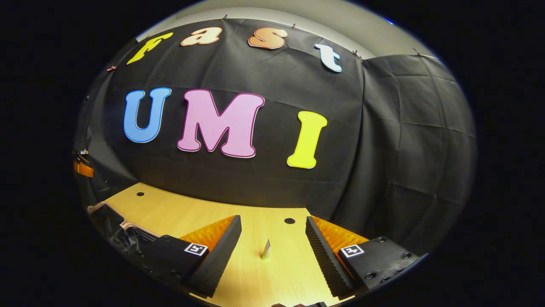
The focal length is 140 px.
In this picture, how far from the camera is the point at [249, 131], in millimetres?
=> Roughly 551 mm.
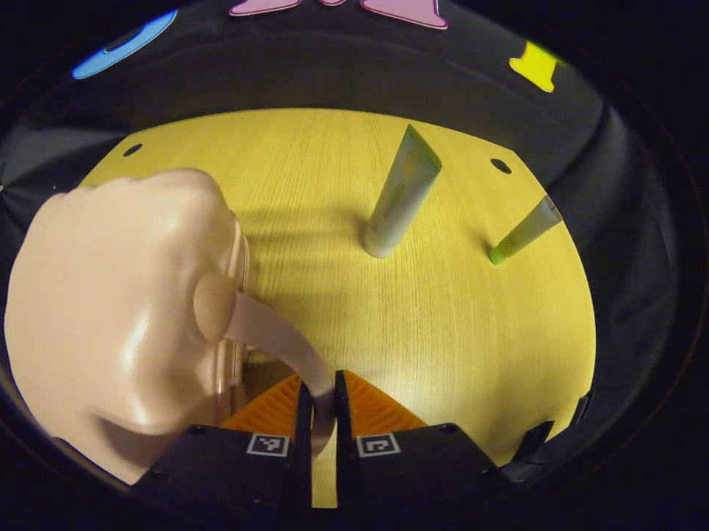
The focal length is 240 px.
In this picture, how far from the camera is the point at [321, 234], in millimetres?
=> Roughly 254 mm.
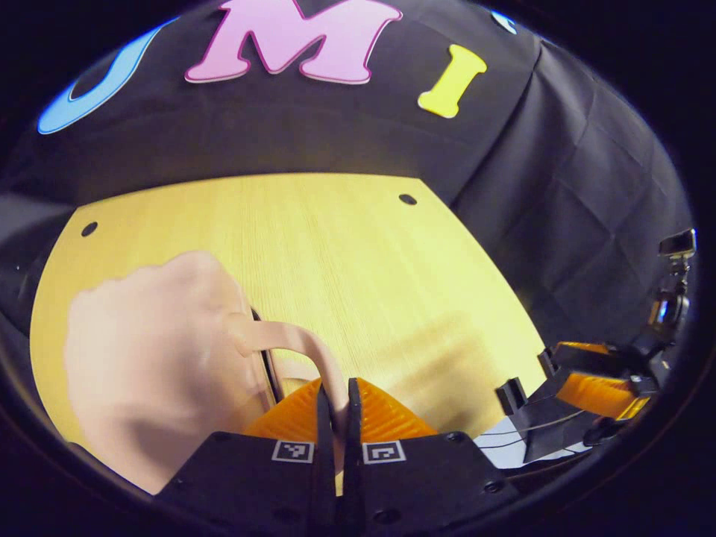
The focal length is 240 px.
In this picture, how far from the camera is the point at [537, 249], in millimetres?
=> Roughly 573 mm.
